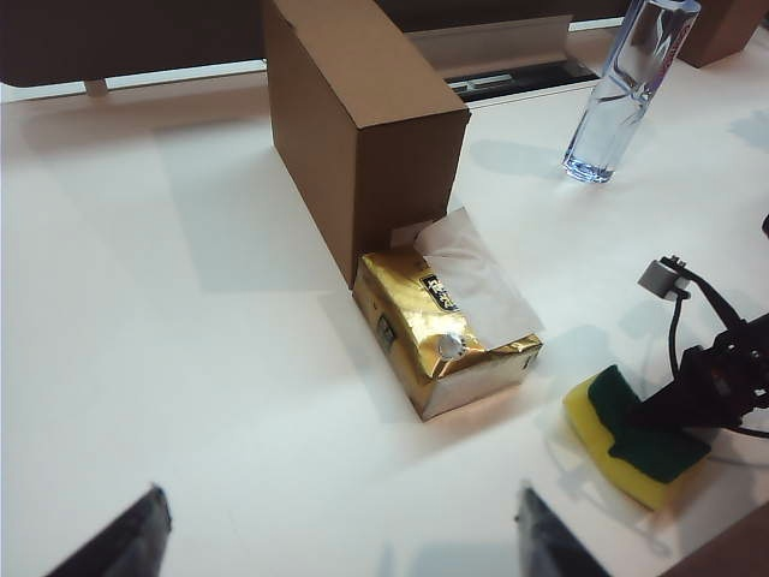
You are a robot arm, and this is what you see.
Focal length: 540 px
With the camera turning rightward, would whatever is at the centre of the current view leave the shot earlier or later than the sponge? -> earlier
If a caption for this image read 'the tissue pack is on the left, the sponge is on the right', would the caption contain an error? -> no
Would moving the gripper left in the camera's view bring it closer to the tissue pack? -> no
